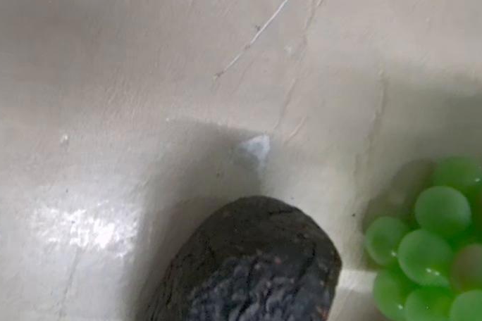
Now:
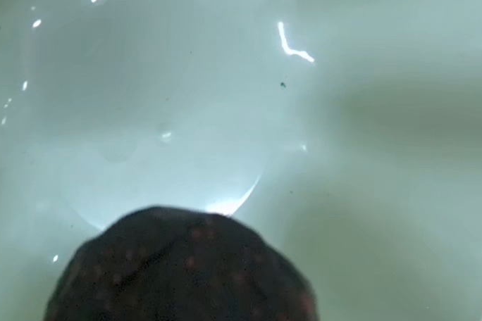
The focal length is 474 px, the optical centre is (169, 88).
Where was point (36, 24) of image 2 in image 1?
out of view
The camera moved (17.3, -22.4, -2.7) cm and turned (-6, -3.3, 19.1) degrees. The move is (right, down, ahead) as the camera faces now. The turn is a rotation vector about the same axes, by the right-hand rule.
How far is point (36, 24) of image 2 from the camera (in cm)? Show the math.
Match in image 1: out of view, so can't triangulate
Depth ~ 17.1 cm
